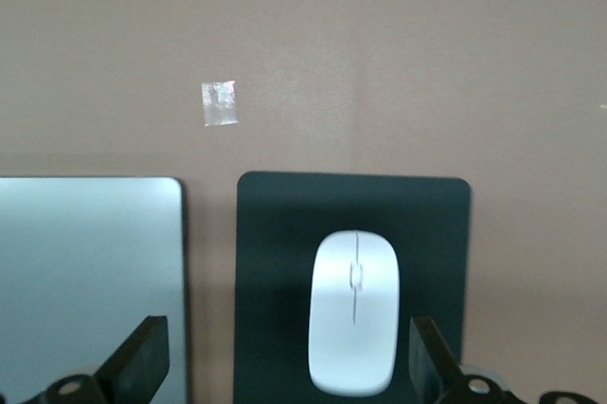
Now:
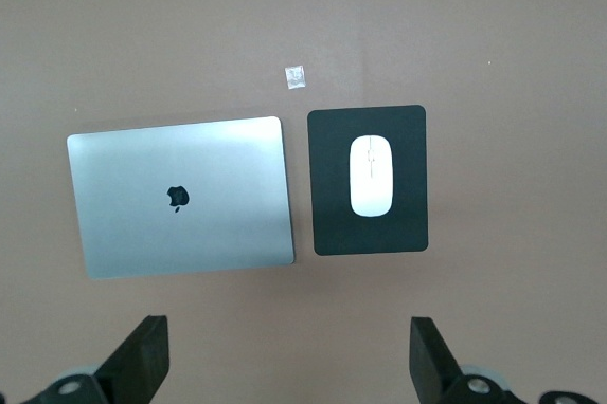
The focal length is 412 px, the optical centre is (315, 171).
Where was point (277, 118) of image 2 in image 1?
[174, 183]
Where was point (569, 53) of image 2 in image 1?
out of view
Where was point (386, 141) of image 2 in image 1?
[388, 245]
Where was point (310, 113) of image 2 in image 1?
[244, 177]
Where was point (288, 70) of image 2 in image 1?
[208, 88]
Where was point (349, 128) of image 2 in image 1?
[317, 211]
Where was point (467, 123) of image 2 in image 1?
[551, 220]
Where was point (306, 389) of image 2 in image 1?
out of view
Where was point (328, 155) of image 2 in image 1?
[274, 262]
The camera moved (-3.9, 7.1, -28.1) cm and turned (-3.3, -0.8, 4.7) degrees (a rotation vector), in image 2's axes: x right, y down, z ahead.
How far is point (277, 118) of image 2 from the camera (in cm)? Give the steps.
Match in image 1: (174, 183)
Lens distortion: small
Without the rotation = (174, 183) rotated by (3.3, 0.8, -4.7) degrees = (181, 171)
Parallax in x = 181 − 277 = -96 px
Pixels from centre = 181 − 315 = -134 px
Depth = (focal length × move right − pixels from centre × move ahead) ÷ parallax = (412 × (-3.9) − (-134) × (-28.1)) ÷ (-96) = (-1606.8 − 3765.4) ÷ (-96) = -5372.2 ÷ (-96) = 56.0 cm
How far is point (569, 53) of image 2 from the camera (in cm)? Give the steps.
Match in image 1: out of view, so can't triangulate
Depth ≈ 55.0 cm
